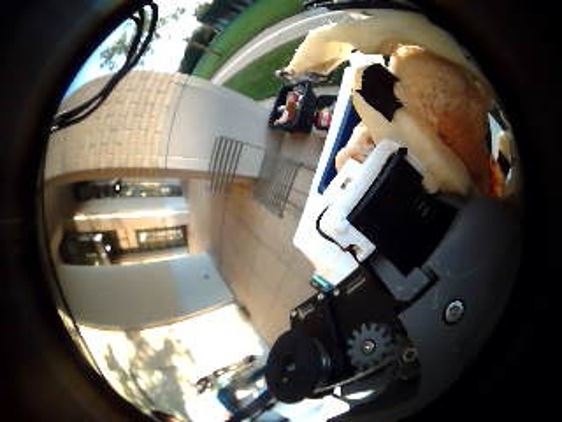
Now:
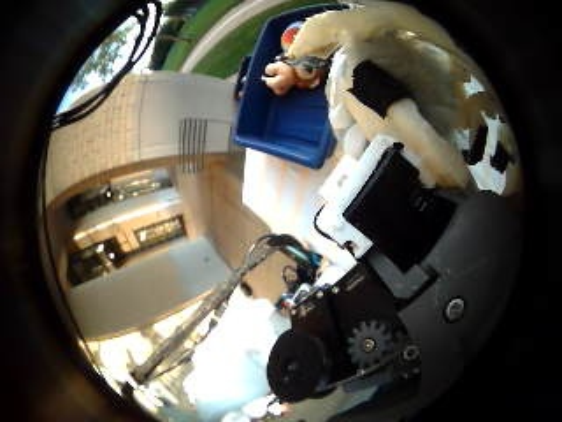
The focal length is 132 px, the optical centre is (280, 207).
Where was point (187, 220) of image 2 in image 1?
[190, 232]
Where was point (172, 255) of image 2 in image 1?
[171, 264]
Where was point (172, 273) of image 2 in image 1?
[169, 283]
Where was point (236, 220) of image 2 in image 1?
[246, 243]
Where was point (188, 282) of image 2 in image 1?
[184, 295]
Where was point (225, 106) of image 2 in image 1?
[258, 130]
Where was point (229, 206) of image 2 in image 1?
[242, 228]
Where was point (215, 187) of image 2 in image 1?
[229, 206]
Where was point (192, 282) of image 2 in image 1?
[188, 296]
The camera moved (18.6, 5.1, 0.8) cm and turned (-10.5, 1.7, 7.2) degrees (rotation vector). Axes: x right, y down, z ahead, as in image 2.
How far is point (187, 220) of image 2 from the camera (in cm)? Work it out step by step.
Same point in image 1: (190, 232)
Lens distortion: too large to triangulate
Depth ≈ 466.2 cm
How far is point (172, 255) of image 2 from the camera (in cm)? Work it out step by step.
Same point in image 1: (171, 264)
Lens distortion: too large to triangulate
Depth ≈ 315.0 cm
